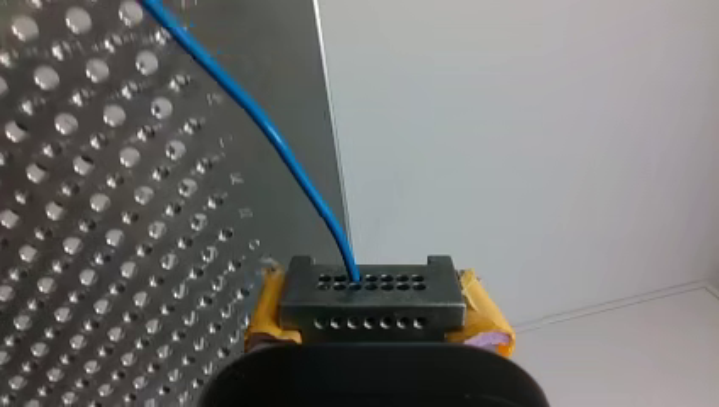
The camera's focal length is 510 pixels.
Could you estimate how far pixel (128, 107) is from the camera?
About 21.9 cm

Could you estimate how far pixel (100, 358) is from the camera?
About 28.4 cm

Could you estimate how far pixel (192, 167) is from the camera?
About 23.8 cm

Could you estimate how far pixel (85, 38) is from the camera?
About 20.3 cm

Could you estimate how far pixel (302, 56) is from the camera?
About 22.2 cm

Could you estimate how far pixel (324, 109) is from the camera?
About 23.6 cm

